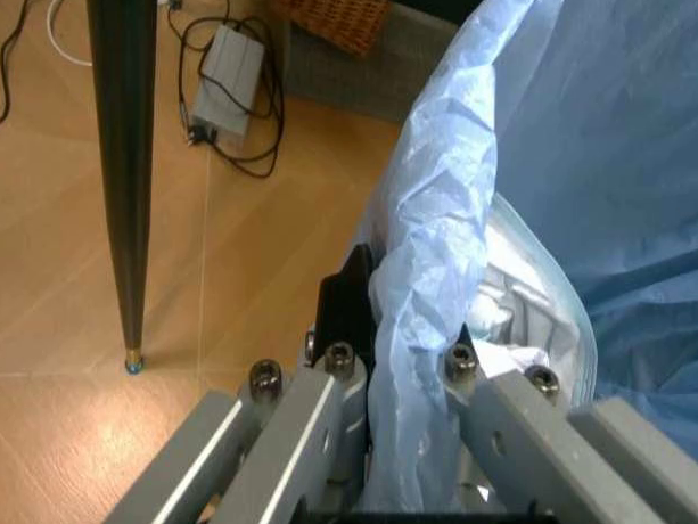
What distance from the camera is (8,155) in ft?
2.536

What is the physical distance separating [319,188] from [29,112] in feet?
2.193

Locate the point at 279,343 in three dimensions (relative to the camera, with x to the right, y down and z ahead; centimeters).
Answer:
(-16.0, 14.3, 85.8)

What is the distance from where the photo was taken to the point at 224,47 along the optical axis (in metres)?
1.003

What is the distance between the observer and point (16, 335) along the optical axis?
684mm

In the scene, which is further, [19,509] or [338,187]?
[338,187]

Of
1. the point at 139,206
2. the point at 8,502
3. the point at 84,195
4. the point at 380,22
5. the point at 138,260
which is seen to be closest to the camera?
the point at 139,206

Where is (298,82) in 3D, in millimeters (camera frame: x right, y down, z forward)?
(-143, -388, 1071)

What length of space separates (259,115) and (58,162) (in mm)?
468

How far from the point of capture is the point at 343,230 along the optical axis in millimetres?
1011

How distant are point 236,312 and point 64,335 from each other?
325 millimetres

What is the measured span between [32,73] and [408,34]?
3.171 ft

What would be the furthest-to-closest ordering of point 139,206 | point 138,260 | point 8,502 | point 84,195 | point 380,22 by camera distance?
point 380,22
point 84,195
point 8,502
point 138,260
point 139,206

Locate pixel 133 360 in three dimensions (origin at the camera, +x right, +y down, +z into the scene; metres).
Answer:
(-0.411, 0.141, 0.701)

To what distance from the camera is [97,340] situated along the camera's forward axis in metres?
0.729

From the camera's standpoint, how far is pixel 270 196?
38.03 inches

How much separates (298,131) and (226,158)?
8.68 inches

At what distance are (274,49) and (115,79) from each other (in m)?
0.900

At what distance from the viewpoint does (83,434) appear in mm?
674

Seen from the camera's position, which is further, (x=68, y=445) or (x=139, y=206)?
(x=68, y=445)

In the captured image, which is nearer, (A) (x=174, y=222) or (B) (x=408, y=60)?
(A) (x=174, y=222)

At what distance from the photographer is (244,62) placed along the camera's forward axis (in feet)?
3.324

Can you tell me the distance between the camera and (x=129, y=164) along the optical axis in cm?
35.8
